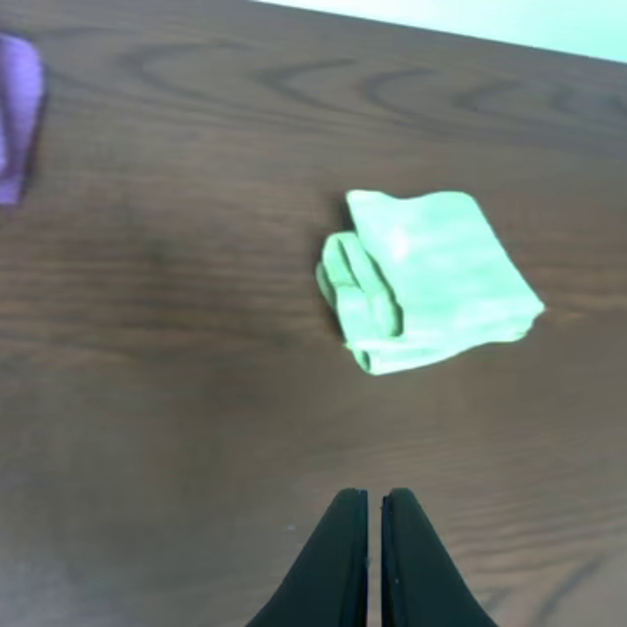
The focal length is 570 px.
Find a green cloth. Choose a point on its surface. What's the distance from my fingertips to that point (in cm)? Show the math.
Where the fingertips would meet: at (364, 514), depth ≈ 9.5 cm
Green cloth: at (429, 295), depth ≈ 37.6 cm
Ahead = object depth − fingertip depth = 37.6 − 9.5 = 28.1 cm
Right of the fingertips ≈ 4.0 cm
Down from the fingertips ≈ -4.6 cm
Straight-line distance = √(ahead² + right² + down²) = √(28.1² + 4.0² + (-4.6)²) = 28.8 cm
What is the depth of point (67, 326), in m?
0.334
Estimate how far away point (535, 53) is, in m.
0.659
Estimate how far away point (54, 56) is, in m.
0.419
